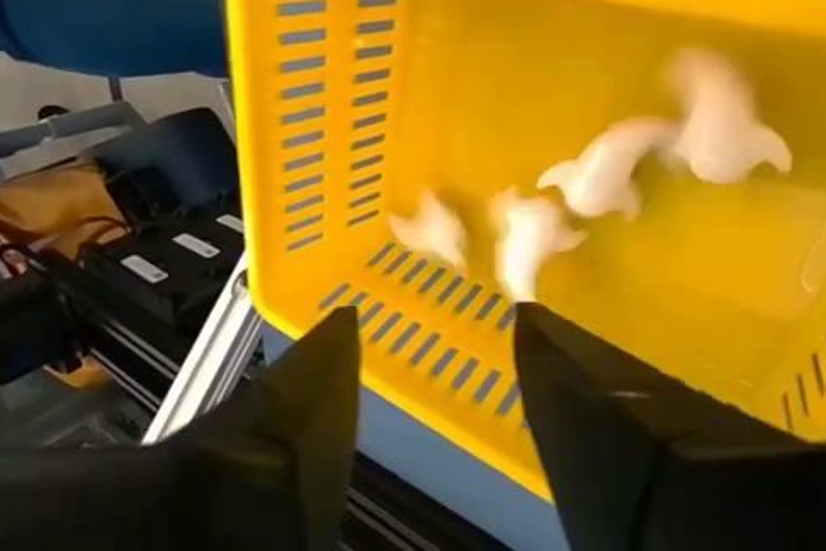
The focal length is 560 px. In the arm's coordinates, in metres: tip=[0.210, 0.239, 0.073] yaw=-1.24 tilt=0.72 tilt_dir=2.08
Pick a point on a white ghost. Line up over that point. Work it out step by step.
White ghost: at (532, 240)
Where the gripper would land: (576, 228)
Offset right in the picture ≈ -0.010 m
Offset up in the picture ≈ -0.004 m
Picture right, in the arm's axes = (cos(yaw), sin(yaw)) = (cos(-1.24), sin(-1.24)) = (0.325, -0.946)
Picture up, in the arm's axes = (-sin(yaw), cos(yaw)) = (0.946, 0.325)
Move = offset right × picture right + offset up × picture up = -0.010 × (0.325, -0.946) + (-0.004) × (0.946, 0.325) = (-0.007, 0.008) m
New position = tip + move = (0.210, 0.239) + (-0.007, 0.008) = (0.203, 0.247) m
Distance to move = √((-0.007)² + 0.008²) = 0.011 m
Lined up to begin with (within 0.02 m)? 0.011 < 0.02, so yes
